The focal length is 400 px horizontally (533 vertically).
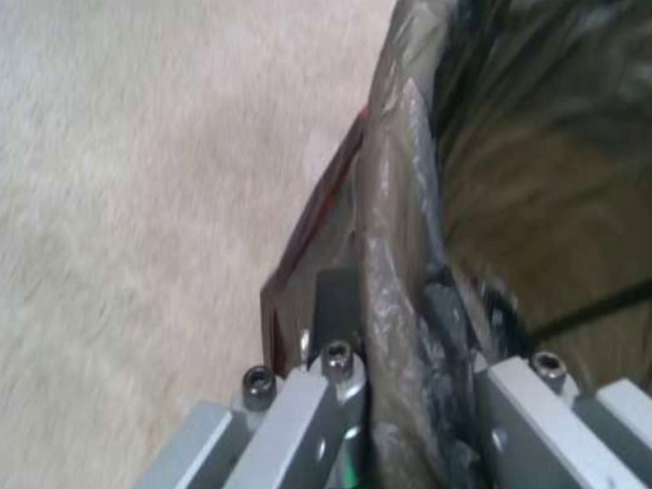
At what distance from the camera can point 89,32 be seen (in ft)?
0.958

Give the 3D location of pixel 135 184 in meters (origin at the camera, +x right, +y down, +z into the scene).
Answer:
(-0.128, -0.030, 0.275)

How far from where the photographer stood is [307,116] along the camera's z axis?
0.339 meters

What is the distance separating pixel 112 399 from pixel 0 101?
0.160 meters

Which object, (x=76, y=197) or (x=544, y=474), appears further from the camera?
(x=76, y=197)

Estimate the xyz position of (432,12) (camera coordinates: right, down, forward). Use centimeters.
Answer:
(3.5, -5.6, 13.0)

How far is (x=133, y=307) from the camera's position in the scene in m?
0.254

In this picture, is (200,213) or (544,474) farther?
(200,213)

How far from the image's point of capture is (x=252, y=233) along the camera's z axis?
0.966ft

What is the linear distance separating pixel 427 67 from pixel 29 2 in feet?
0.969

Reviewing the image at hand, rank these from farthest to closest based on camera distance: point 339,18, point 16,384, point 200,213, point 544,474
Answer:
point 339,18 > point 200,213 > point 16,384 > point 544,474

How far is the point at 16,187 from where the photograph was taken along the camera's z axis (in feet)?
0.822

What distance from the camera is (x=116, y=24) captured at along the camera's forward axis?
30.0 cm

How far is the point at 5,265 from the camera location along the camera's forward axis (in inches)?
9.38

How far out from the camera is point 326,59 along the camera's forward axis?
362 millimetres

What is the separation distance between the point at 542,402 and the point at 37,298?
265 millimetres

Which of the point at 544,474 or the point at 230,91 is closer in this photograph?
the point at 544,474

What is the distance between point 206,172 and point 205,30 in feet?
0.313

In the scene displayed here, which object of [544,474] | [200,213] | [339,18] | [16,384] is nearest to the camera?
[544,474]

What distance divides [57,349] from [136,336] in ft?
0.135

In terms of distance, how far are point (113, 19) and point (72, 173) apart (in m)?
0.097

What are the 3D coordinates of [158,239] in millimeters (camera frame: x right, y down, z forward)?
(-110, -2, 270)

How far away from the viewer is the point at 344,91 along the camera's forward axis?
36.0 centimetres
